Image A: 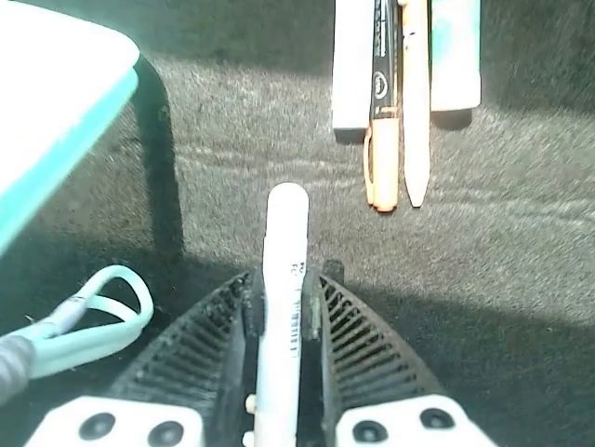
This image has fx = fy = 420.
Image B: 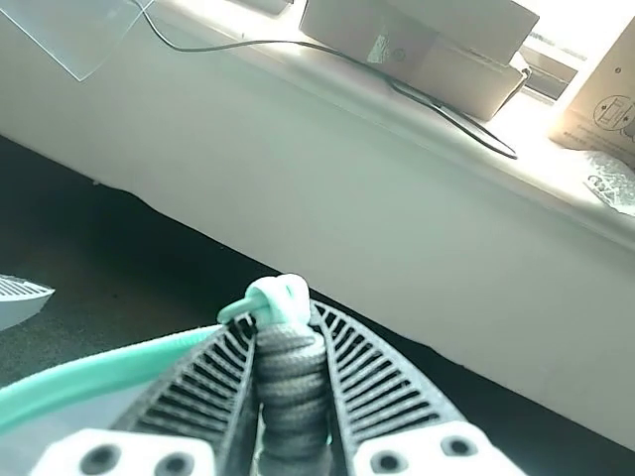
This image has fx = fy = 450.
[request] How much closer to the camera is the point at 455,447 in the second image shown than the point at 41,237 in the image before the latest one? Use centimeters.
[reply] 14.5cm.
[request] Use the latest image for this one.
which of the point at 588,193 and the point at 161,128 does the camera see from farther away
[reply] The point at 161,128.
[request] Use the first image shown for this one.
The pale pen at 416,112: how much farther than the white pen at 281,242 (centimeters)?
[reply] 6.2cm.
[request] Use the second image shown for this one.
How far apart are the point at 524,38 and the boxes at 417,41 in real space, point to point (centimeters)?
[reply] 8.5cm.
